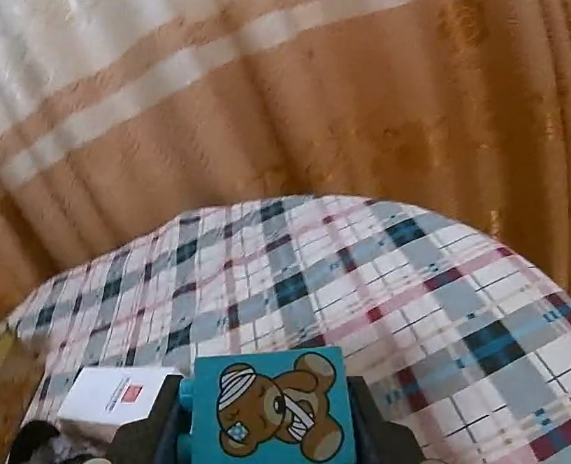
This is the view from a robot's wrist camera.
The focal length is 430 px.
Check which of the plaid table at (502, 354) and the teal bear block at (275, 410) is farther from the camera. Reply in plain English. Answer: When the plaid table at (502, 354) and the teal bear block at (275, 410) are compared by camera distance, the farther is the plaid table.
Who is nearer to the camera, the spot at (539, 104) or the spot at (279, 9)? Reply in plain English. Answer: In the comparison between the spot at (539, 104) and the spot at (279, 9), the closer to the camera is the spot at (279, 9).
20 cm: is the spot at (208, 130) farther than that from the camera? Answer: Yes.
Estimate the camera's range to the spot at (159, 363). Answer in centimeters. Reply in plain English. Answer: The estimated depth of the spot at (159, 363) from the camera is 26.1 cm.
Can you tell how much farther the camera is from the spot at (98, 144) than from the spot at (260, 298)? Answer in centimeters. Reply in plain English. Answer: The difference in camera distance, the spot at (98, 144) minus the spot at (260, 298), is 15.4 cm.
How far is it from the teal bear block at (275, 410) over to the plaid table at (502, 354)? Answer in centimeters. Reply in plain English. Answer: In the real scene, the teal bear block at (275, 410) and the plaid table at (502, 354) are separated by 12.0 cm, point to point.
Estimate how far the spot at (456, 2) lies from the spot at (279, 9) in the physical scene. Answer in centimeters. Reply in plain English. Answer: Measured in 3D, the distance from the spot at (279, 9) to the spot at (456, 2) is 27.0 cm.
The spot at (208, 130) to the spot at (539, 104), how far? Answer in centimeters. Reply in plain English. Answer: A string stretched from the spot at (208, 130) to the spot at (539, 104) would measure 41.5 cm.
